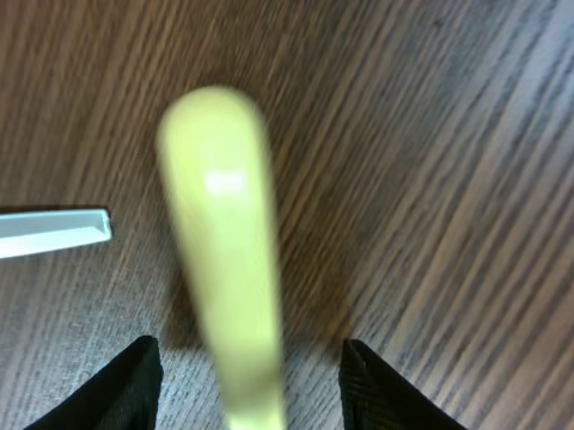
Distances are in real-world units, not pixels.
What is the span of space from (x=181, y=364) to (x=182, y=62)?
0.252 ft

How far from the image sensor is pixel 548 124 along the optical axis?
0.092 meters

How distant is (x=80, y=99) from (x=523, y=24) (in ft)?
0.331

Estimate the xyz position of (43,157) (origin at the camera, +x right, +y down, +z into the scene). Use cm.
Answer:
(-6.1, -1.4, 9.1)

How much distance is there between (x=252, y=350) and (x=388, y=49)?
0.076 meters

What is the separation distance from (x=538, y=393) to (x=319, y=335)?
57 millimetres

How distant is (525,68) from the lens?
0.293 ft

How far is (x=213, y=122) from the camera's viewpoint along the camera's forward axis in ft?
0.265

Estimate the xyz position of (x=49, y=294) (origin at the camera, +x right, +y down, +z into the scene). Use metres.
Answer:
(-0.063, 0.021, 0.097)

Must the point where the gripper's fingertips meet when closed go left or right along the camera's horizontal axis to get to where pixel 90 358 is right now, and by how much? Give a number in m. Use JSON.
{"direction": "left", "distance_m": 0.044}

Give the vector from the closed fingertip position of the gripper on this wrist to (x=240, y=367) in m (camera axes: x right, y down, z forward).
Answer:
(-0.002, 0.003, 0.001)

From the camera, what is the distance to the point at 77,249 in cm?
9.5

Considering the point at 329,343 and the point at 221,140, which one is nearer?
the point at 221,140

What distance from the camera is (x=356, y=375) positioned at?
8.2 centimetres

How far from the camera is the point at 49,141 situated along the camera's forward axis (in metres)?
0.090

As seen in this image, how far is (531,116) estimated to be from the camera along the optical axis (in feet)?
0.299

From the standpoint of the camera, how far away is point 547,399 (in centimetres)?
10.4

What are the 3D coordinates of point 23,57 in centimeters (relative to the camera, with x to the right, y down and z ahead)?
(-6.3, -3.8, 8.7)

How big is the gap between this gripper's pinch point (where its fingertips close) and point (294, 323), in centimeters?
1.4

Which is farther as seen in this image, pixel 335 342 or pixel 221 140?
pixel 335 342

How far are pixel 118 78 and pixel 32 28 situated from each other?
2.4cm

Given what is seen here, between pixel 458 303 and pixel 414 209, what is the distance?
1.04 inches

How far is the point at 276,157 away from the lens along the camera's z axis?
3.61 inches
